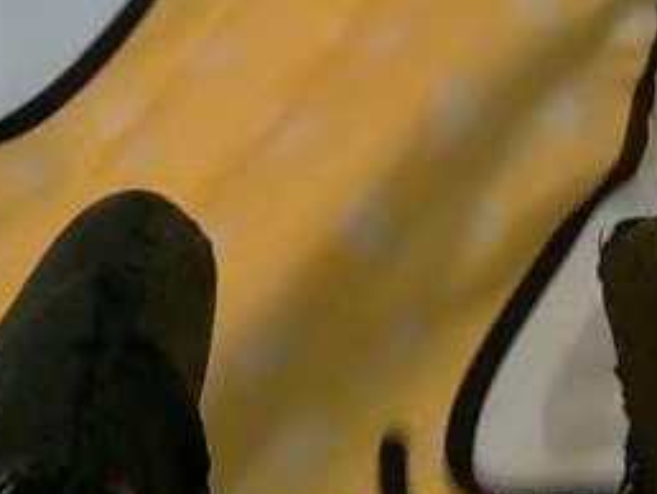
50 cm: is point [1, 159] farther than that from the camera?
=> no
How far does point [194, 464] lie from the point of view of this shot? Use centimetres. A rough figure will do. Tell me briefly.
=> 9 cm, roughly.
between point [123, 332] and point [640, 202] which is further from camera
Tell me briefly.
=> That would be point [640, 202].
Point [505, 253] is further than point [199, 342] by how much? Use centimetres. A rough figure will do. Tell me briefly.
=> Something like 10 cm.
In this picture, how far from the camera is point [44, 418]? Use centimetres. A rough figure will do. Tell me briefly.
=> It's roughly 7 cm from the lens.
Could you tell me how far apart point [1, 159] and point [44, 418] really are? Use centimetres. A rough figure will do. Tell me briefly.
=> Close to 17 cm.
